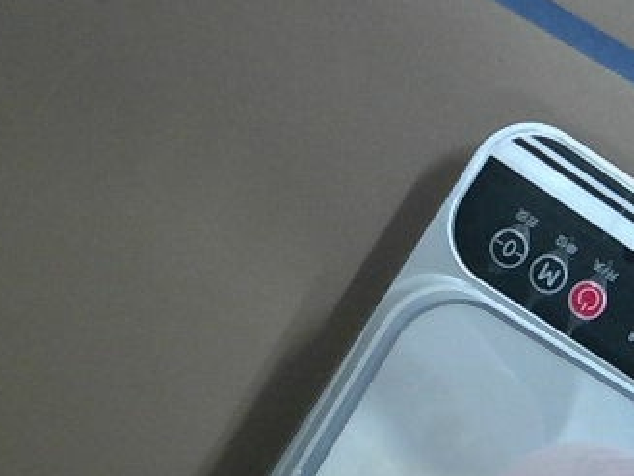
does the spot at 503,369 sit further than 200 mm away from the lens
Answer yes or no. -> yes
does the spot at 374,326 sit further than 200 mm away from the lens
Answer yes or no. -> yes
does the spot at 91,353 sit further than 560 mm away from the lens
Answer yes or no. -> no
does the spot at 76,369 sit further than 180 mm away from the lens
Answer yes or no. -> yes
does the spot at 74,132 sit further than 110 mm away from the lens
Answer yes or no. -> yes
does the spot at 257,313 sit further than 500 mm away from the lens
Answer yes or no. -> no
